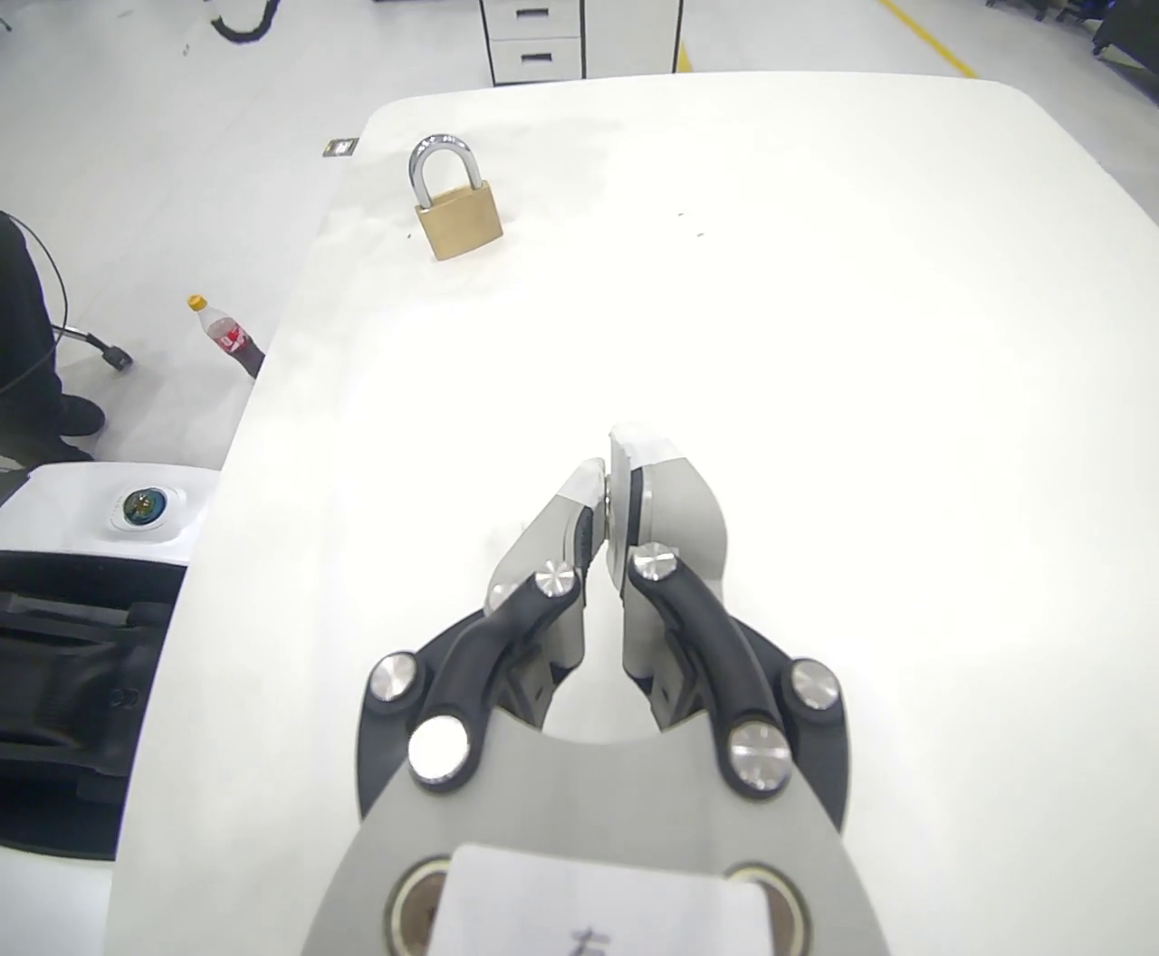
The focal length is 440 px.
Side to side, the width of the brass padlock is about 4.1 cm.
